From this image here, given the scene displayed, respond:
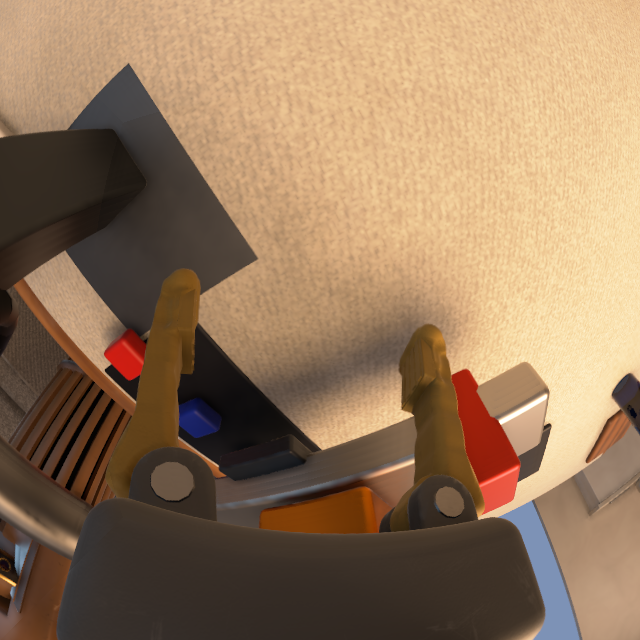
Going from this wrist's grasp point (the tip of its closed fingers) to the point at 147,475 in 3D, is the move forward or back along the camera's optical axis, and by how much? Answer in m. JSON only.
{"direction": "back", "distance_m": 0.090}

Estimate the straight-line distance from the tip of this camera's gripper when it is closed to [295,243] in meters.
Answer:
0.093

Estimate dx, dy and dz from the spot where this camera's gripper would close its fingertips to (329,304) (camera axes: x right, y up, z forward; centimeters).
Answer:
(1.3, 1.3, 10.2)

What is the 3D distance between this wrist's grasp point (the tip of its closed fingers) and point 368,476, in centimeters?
10.7

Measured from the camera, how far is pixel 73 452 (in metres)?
0.379

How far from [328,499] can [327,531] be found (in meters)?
0.021

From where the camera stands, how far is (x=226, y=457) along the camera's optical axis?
203mm

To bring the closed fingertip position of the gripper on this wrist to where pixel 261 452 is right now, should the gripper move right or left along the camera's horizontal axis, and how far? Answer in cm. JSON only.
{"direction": "left", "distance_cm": 3.6}

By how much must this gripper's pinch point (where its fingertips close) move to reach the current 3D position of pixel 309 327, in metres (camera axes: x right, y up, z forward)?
(-0.003, -0.006, 0.113)

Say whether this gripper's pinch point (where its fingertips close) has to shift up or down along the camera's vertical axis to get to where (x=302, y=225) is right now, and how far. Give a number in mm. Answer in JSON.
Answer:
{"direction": "up", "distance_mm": 68}

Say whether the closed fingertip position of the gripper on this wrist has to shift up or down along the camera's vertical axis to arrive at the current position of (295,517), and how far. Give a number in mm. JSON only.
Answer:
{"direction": "down", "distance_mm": 119}

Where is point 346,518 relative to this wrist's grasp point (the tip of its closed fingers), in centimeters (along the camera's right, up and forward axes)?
(2.0, -10.9, -0.1)

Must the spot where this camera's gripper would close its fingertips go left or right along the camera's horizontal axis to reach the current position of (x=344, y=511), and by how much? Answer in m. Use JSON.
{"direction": "right", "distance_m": 0.019}

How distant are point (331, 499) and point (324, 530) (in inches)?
0.79

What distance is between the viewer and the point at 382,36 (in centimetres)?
12.6

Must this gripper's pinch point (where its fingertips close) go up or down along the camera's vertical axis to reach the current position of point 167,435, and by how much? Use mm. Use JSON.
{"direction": "down", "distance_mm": 26}

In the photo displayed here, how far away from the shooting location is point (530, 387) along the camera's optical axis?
0.144 metres

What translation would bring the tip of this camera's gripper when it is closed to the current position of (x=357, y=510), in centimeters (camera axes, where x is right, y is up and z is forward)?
(2.6, -10.4, 0.0)

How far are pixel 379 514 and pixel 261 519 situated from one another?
0.076 meters

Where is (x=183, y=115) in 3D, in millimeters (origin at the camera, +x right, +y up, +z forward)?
(-93, 140, 150)
